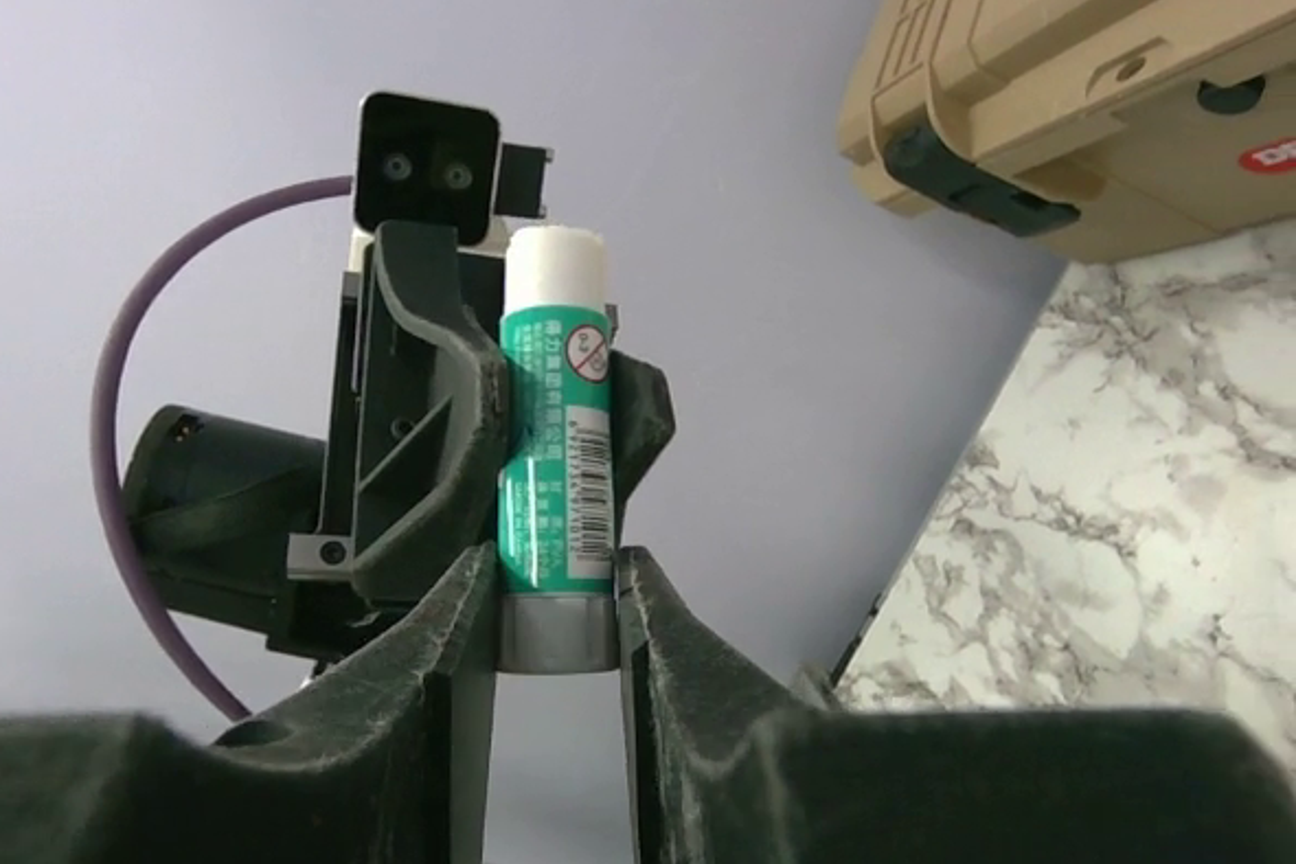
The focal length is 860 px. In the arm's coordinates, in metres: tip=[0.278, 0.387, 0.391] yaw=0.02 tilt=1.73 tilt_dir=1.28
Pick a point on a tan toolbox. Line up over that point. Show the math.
Tan toolbox: at (1077, 75)
Going straight down, the gripper lands: right of the picture
Offset right in the picture ≈ 0.139 m (measured in the arm's xy plane; from this camera angle, the point appears left of the landing spot)
Offset up in the picture ≈ 0.292 m
Picture right, in the arm's axes = (cos(yaw), sin(yaw)) = (cos(0.02), sin(0.02)) = (1.000, 0.020)
Picture up, in the arm's axes = (-sin(yaw), cos(yaw)) = (-0.020, 1.000)
Move = offset right * picture right + offset up * picture up = 0.139 * (1.000, 0.020) + 0.292 * (-0.020, 1.000) = (0.133, 0.295) m
Target = tip + move = (0.278, 0.387) + (0.133, 0.295) = (0.411, 0.682) m
Length of the move = sqrt(0.133^2 + 0.295^2) = 0.324 m
Lined up already (within 0.02 m)? 0.324 >= 0.02, so no
